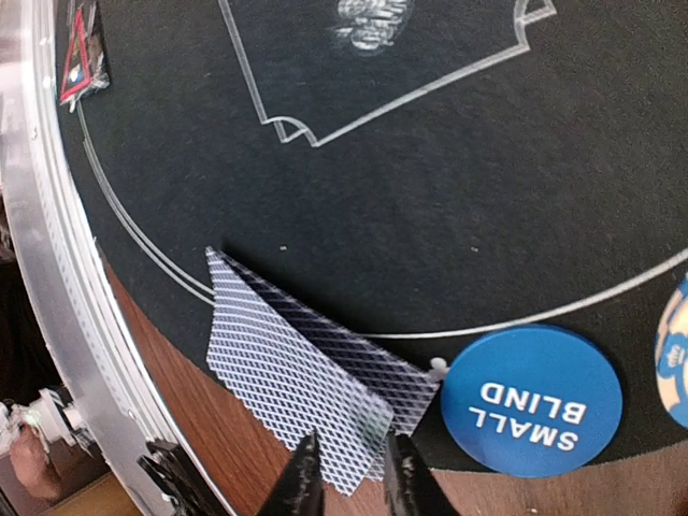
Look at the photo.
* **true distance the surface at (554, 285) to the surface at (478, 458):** 2.2in.
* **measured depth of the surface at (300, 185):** 4.0in.
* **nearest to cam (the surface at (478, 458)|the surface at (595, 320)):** The surface at (595, 320).
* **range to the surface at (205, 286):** 5.5in.
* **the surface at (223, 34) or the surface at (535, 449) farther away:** The surface at (223, 34).
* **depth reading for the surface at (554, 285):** 2.8in.
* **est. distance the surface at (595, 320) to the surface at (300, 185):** 3.3in.
